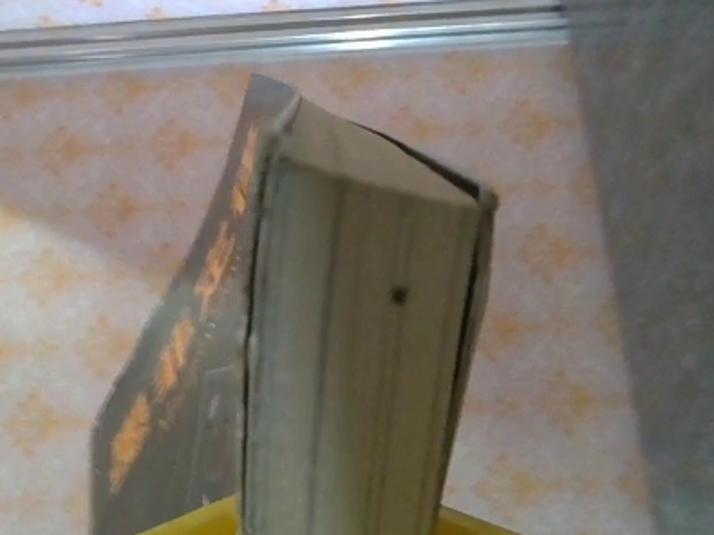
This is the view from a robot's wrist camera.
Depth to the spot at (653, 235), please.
roughly 50.4 centimetres
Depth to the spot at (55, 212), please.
roughly 71.4 centimetres
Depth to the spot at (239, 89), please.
roughly 75.5 centimetres
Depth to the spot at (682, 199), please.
roughly 45.9 centimetres
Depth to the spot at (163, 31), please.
roughly 74.9 centimetres
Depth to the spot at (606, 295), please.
roughly 67.2 centimetres
